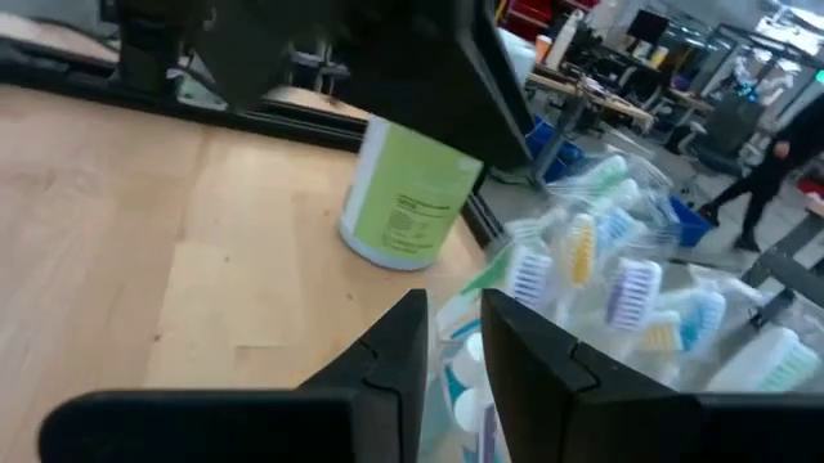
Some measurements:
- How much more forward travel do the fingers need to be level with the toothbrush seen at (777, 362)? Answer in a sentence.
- Along where the gripper points, the separation between its tips and the toothbrush seen at (777, 362) is 1.5cm.
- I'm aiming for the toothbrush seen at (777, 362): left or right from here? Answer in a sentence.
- To line up with the toothbrush seen at (777, 362), the gripper must shift right.
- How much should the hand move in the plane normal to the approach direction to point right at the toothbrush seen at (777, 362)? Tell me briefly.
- Shift 10.8cm right and 3.1cm down.
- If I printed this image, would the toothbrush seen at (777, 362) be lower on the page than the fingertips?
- Yes.
